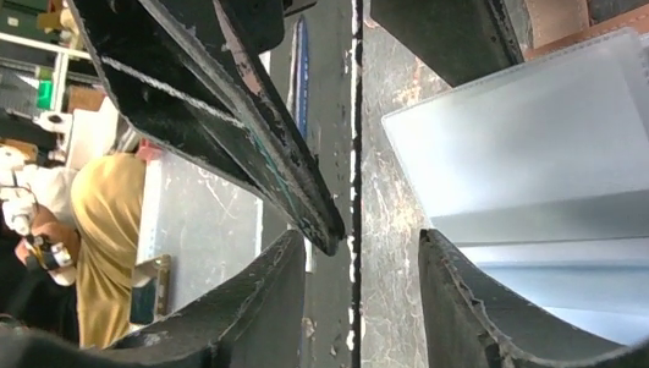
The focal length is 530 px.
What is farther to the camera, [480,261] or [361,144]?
[361,144]

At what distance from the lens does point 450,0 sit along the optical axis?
0.152m

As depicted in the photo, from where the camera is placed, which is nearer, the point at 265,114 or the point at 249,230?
the point at 265,114

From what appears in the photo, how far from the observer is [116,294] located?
95.9 centimetres

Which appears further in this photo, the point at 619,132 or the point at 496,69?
the point at 496,69

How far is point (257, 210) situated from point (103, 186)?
0.508 m

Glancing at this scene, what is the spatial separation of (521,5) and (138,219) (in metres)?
0.720

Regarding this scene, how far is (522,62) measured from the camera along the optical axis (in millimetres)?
137

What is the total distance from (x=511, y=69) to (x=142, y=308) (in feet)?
1.771

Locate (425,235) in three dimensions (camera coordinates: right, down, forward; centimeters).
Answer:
(2.7, 1.3, 13.6)

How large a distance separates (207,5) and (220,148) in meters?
0.047

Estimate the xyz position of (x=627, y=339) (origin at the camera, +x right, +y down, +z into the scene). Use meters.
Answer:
(0.078, 0.040, 0.130)

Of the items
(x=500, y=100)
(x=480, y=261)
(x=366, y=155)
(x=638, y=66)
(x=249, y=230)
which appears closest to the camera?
(x=638, y=66)

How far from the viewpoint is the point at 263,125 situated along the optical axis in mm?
119

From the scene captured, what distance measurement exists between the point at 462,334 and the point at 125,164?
0.800 meters

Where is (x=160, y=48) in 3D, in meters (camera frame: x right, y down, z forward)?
(-0.044, -0.037, 0.147)

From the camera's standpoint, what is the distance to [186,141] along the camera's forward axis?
0.507ft

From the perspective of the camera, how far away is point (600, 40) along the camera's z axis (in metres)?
0.116

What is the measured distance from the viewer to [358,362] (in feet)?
0.841

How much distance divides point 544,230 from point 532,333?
3.38 inches

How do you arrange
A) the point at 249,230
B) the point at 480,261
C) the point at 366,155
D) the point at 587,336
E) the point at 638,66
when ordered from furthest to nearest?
the point at 249,230 → the point at 366,155 → the point at 480,261 → the point at 638,66 → the point at 587,336

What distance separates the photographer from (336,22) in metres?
0.322

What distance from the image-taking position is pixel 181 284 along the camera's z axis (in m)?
0.546
